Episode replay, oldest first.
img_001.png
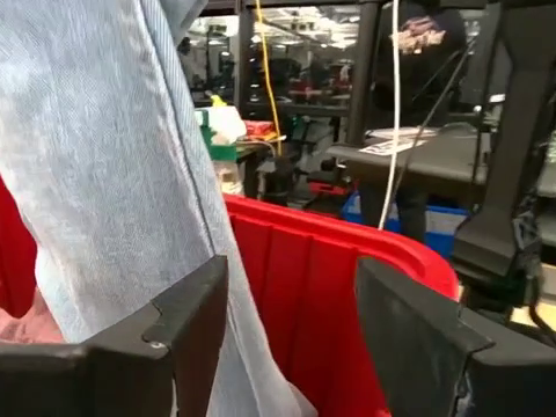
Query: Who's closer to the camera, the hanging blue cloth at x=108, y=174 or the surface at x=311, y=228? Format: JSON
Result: {"estimate": "hanging blue cloth at x=108, y=174"}
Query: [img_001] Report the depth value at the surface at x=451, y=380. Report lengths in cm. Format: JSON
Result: {"estimate_cm": 6.5}
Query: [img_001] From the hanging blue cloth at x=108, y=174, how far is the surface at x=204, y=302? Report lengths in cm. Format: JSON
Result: {"estimate_cm": 8.2}
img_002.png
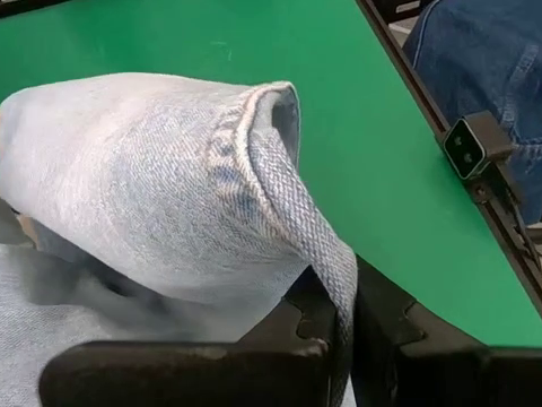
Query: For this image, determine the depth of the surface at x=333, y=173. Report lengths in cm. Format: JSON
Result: {"estimate_cm": 35.7}
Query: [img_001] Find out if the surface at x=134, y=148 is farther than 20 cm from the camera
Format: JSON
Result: {"estimate": false}
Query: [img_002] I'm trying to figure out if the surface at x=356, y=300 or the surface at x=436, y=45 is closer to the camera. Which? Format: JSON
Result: {"estimate": "surface at x=356, y=300"}
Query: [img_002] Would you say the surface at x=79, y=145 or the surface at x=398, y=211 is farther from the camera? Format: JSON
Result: {"estimate": "surface at x=398, y=211"}
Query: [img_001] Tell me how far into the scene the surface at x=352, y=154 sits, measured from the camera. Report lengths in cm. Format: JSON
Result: {"estimate_cm": 104.4}
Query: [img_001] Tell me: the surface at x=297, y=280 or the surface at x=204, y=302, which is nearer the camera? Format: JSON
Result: {"estimate": "surface at x=204, y=302"}
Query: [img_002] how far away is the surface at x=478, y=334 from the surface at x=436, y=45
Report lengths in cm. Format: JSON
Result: {"estimate_cm": 32.2}
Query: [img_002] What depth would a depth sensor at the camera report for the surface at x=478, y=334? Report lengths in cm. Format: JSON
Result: {"estimate_cm": 27.6}
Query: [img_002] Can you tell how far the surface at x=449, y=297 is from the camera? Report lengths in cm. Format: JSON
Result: {"estimate_cm": 29.1}
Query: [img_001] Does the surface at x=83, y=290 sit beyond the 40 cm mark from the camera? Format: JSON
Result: {"estimate": false}
